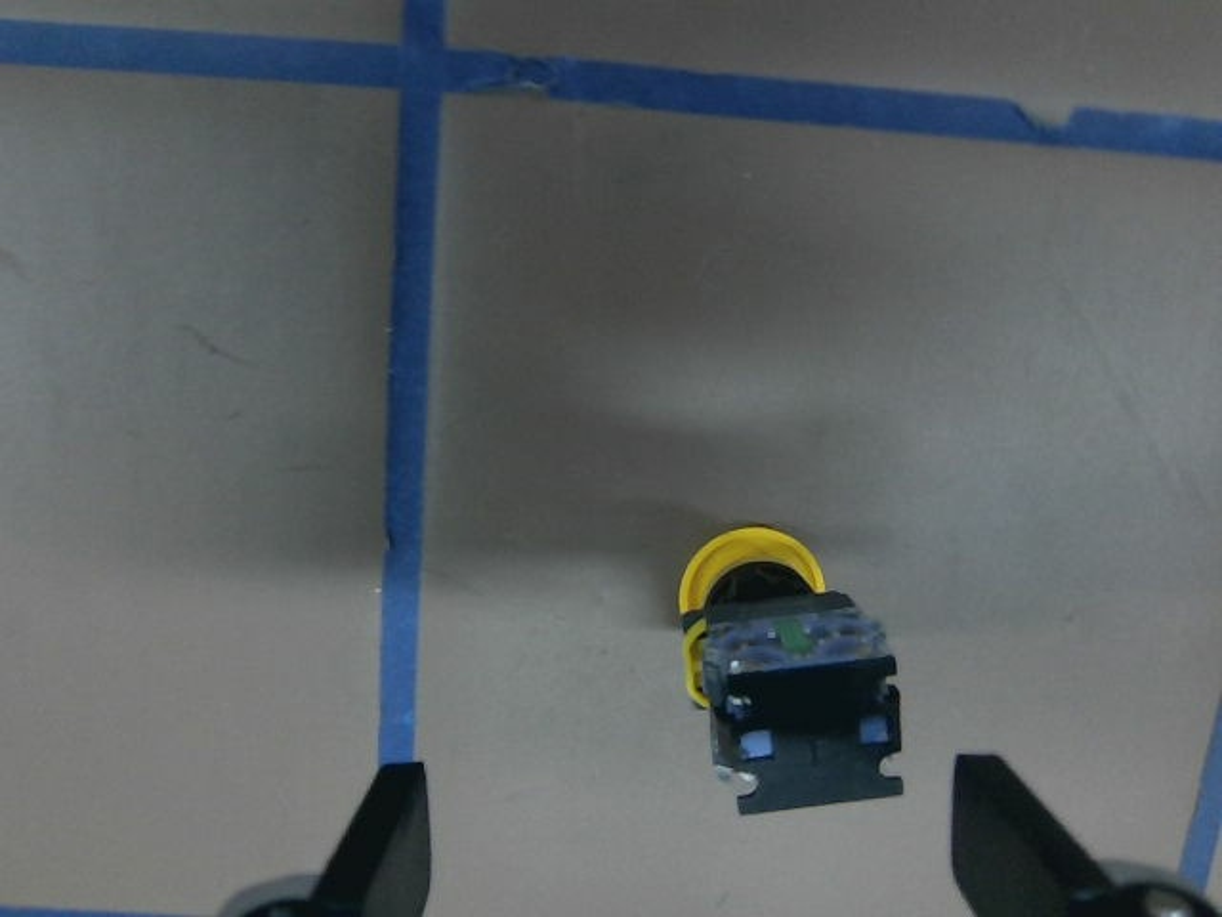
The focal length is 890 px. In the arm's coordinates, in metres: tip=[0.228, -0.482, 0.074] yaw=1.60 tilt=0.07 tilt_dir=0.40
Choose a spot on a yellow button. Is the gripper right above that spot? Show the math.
Yellow button: at (791, 671)
Going straight down, the gripper lands at: (655, 616)
Gap right in the image ≈ 0.021 m
Gap up in the image ≈ 0.015 m, ignoring height (the point only appears below the landing spot because of the viewpoint)
Image right, in the arm's axes = (cos(yaw), sin(yaw)) = (cos(1.60), sin(1.60)) = (-0.029, 1.000)
Image up, in the arm's axes = (-sin(yaw), cos(yaw)) = (-1.000, -0.029)
Move = gap right * image right + gap up * image up = 0.021 * (-0.029, 1.000) + 0.015 * (-1.000, -0.029) = (-0.016, 0.021) m
Goal = tip + move = (0.228, -0.482) + (-0.016, 0.021) = (0.212, -0.461) m
Distance to move = sqrt((-0.016)^2 + 0.021^2) = 0.026 m
Lined up (within 0.02 m)? 0.026 >= 0.02, so no
